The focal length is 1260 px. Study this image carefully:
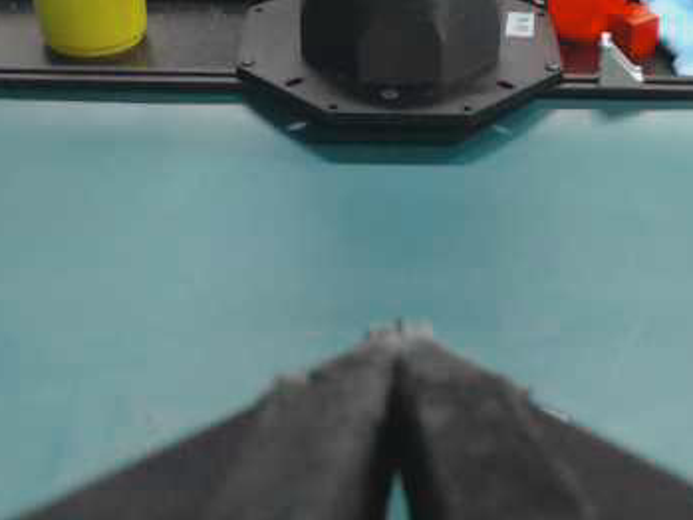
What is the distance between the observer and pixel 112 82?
865 millimetres

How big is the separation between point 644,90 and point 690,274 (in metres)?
0.223

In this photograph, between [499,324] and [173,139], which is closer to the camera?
[499,324]

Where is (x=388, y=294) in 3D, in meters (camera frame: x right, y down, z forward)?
(0.021, 0.018, 0.650)

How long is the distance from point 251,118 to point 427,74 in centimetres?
14.1

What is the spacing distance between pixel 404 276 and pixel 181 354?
0.131 m

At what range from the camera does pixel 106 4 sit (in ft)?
2.842

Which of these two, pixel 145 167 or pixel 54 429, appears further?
pixel 145 167

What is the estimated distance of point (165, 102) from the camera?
86.6 centimetres

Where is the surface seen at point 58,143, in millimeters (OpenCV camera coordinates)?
(-183, -74, 811)

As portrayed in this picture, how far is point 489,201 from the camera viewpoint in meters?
0.740

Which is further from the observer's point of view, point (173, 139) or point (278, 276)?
point (173, 139)

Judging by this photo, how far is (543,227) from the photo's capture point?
713 millimetres

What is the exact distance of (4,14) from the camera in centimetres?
97.0

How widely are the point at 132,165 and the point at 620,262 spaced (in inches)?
11.93

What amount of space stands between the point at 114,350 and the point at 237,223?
0.455 ft

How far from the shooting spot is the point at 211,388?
22.70 inches

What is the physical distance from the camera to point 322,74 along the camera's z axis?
80.4 centimetres

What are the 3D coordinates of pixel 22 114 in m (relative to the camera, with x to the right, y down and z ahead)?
(-0.215, -0.097, 0.849)

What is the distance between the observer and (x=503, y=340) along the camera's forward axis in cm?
61.1

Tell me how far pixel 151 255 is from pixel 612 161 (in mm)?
295
